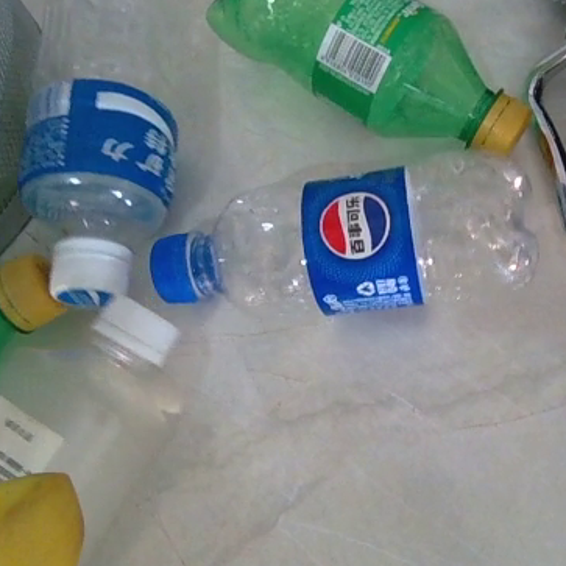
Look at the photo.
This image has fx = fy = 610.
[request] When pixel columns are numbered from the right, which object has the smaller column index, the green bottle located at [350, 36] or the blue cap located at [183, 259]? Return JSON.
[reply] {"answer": "the green bottle"}
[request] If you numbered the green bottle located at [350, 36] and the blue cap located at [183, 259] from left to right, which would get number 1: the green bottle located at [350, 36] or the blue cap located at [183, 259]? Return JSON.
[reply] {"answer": "the blue cap"}
